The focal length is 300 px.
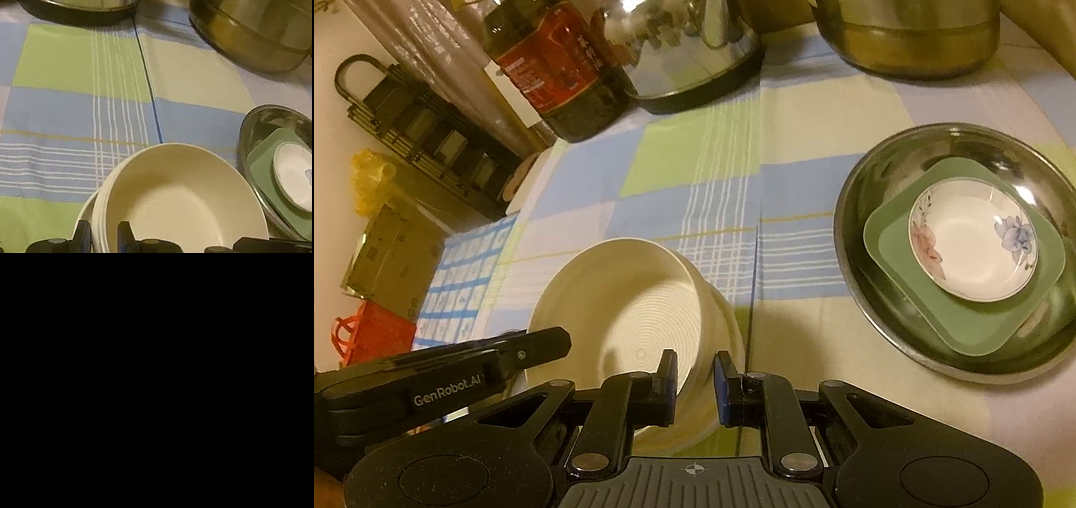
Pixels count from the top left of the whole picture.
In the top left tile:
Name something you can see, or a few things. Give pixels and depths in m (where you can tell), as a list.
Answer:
- checked tablecloth [72,107]: 0.341 m
- smaller white bowl [98,247]
- large cream bowl [179,205]: 0.205 m

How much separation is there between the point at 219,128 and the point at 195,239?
0.22m

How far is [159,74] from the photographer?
1.403 ft

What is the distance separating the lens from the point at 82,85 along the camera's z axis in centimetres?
37.0

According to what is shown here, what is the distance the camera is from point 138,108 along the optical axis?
0.37 m

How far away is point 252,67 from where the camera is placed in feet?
1.68

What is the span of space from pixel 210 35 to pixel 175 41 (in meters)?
0.07

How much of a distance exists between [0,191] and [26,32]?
0.26m

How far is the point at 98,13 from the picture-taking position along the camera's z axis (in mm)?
448

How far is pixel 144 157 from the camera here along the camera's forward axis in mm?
188

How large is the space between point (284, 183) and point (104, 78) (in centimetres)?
26.8

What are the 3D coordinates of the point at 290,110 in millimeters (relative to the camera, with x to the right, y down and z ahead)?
(197, -26, 413)

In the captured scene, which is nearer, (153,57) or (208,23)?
(153,57)

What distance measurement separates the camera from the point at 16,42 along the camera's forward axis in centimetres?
38.7

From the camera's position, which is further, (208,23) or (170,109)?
(208,23)

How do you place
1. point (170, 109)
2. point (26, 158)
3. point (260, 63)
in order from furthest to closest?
point (260, 63), point (170, 109), point (26, 158)

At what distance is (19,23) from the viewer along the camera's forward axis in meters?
0.42

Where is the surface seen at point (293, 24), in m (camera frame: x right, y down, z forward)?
(0.228, -0.166, 0.440)
